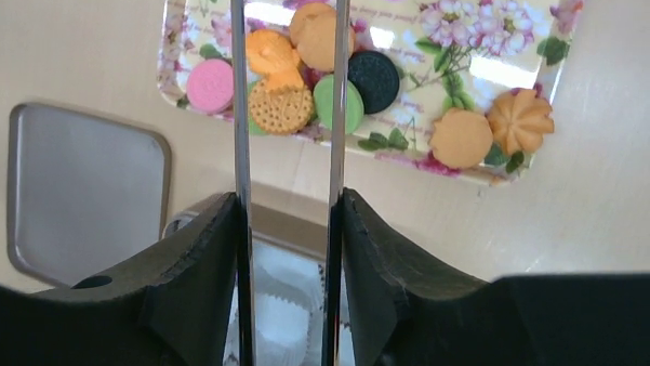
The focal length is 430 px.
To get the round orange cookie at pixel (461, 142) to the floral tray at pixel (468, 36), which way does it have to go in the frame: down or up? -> up
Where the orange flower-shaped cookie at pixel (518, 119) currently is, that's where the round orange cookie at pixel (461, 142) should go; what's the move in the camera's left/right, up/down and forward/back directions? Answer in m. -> right: 0.031; up: 0.015; back: 0.016
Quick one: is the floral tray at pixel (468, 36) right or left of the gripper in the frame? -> right
